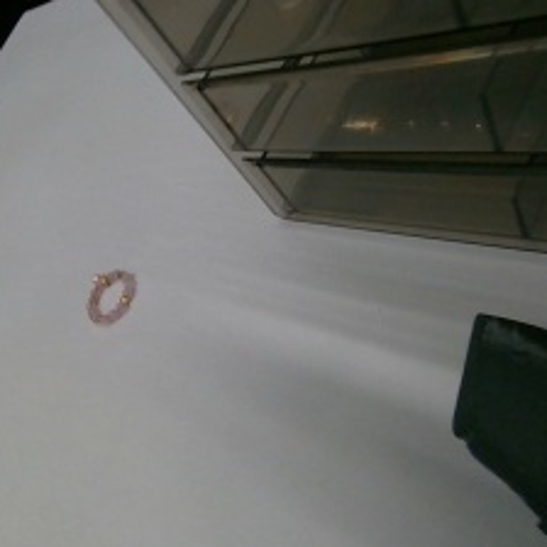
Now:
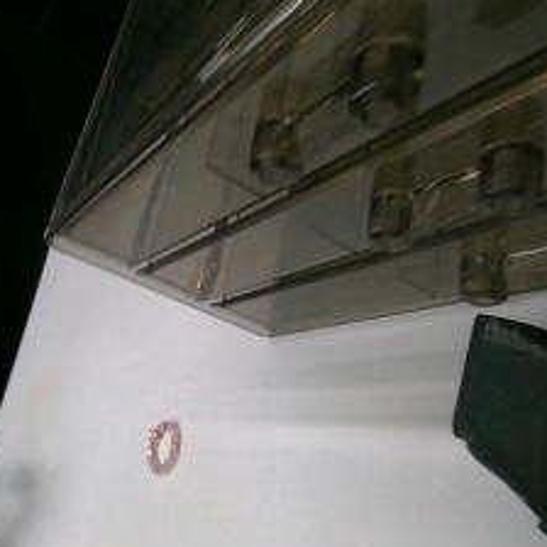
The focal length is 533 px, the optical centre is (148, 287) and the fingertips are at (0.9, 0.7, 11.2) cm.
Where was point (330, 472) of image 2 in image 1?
[319, 382]
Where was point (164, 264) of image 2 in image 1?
[220, 85]
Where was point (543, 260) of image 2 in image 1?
out of view
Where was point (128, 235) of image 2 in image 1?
[193, 24]
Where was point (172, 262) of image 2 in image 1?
[229, 85]
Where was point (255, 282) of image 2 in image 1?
[305, 148]
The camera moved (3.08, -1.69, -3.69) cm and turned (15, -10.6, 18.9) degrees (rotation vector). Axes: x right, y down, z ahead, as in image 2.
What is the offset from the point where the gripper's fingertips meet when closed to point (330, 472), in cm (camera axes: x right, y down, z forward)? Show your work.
Match in image 1: (319, 382)
Lens distortion: small
With the camera's turn undone = (319, 382) rotated by (-15, 10.6, -18.9) degrees = (504, 459)
Parallax in x = 504 - 330 = 174 px
Pixels from centre = 504 - 148 = 356 px
Depth = (focal length * move right - pixels from centre * move ahead) / parallax = (533 * 3.08 - 356 * (-3.69)) / 174 = (1641.64 - (-1313.64)) / 174 = 2955.28 / 174 = 17.0 cm
Right of the camera = (x - centre x) * depth / focal length = (330 - 148) * 17.0 / 533 = 5.8 cm
Down from the camera = (y - centre y) * depth / focal length = (472 - 287) * 17.0 / 533 = 5.9 cm
From the fingertips = (right, down, depth) - fingertips = (5.8, 5.9, 17.0) - (0.9, 0.7, 11.2) = (4.9, 5.2, 5.8) cm
Between the fingers? no
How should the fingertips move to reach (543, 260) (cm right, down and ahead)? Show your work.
Match in image 1: out of view, so can't triangulate
Depth by eye ≈ 12.1 cm
Right of the camera = (x - centre x) * depth / focal length = (543 - 148) * 12.1 / 533 = 9.0 cm
Down from the camera = (y - centre y) * depth / focal length = (260 - 287) * 12.1 / 533 = -0.6 cm
From the fingertips = (right, down, depth) - fingertips = (9.0, -0.6, 12.1) - (0.9, 0.7, 11.2) = (8.1, -1.3, 0.9) cm
Between the fingers? no
